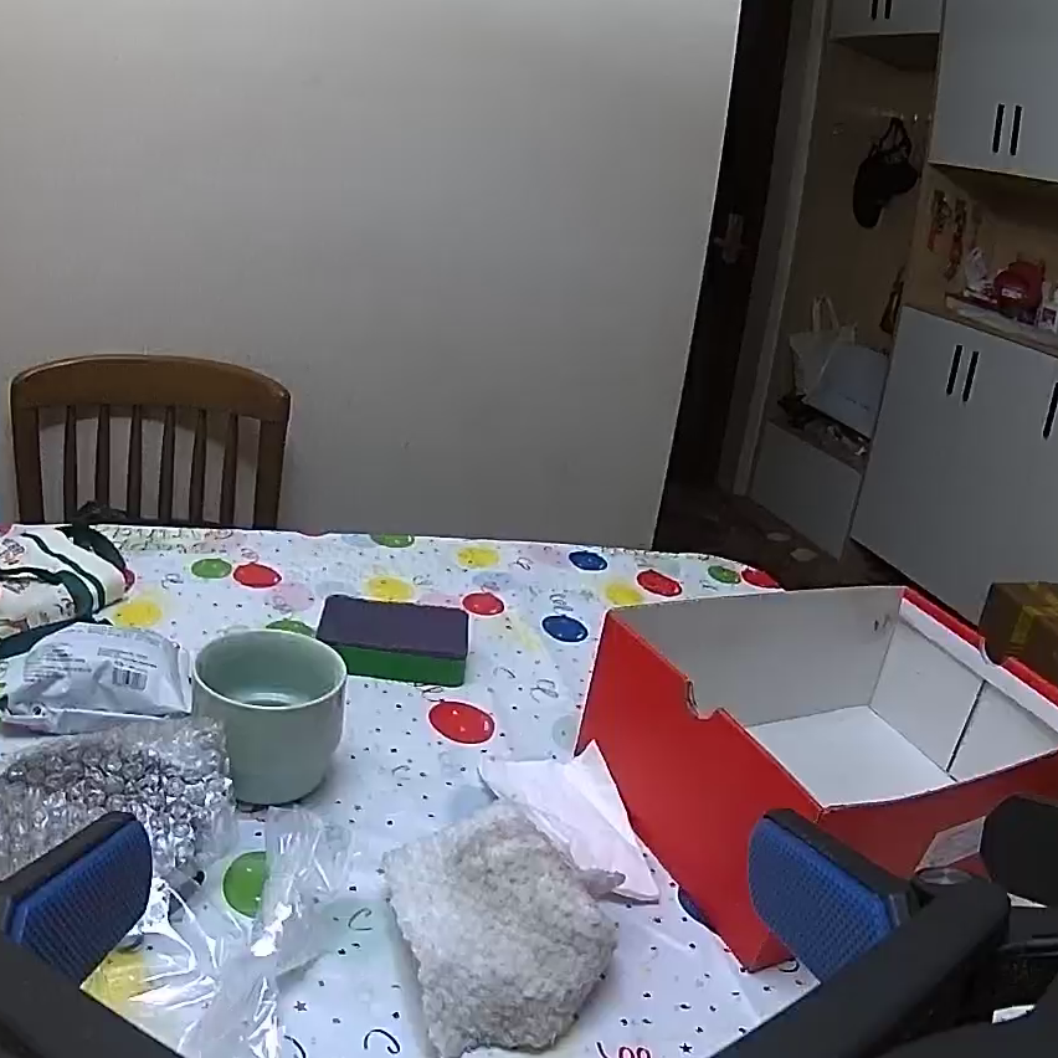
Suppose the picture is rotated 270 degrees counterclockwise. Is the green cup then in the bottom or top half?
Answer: top
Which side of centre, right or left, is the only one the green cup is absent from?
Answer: right
